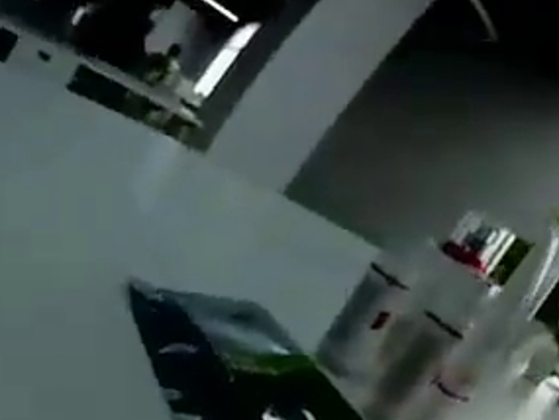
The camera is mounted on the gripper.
(1) Camera-to-dark green packet near x=242, y=395 range?
A. 1.3 ft
B. 0.7 ft
C. 2.6 ft
Solution: B.
(2) 0.4 ft: is the surface at x=63, y=214 farther than that from the camera?
A. No
B. Yes
Solution: B.
(3) Compare the depth of the surface at x=379, y=232 and the surface at x=340, y=364. Which is farther?
A. the surface at x=340, y=364
B. the surface at x=379, y=232
Solution: B.
(4) Let me know whether the surface at x=406, y=24 is farther from the camera than 4 ft.
A. No
B. Yes
Solution: B.
(5) What is the distance between the camera and the surface at x=501, y=320?
A. 0.9 ft
B. 1.3 ft
Solution: A.
(6) What's the distance to the surface at x=273, y=22 from the camera position?
A. 9.2 ft
B. 15.8 ft
Solution: A.
